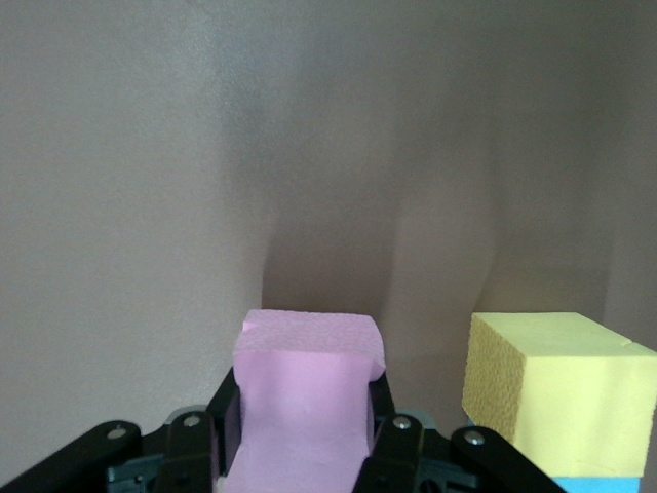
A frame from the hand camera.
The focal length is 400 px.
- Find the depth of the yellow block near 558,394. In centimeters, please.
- Approximately 17.4 centimeters.
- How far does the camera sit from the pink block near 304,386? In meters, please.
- 0.141 meters from the camera.
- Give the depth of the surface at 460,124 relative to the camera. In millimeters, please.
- It's roughly 204 millimeters from the lens.
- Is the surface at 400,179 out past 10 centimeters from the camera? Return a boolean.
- true
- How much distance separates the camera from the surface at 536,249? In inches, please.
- Maybe 8.7 inches.
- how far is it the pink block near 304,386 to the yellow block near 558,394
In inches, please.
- roughly 4.5 inches
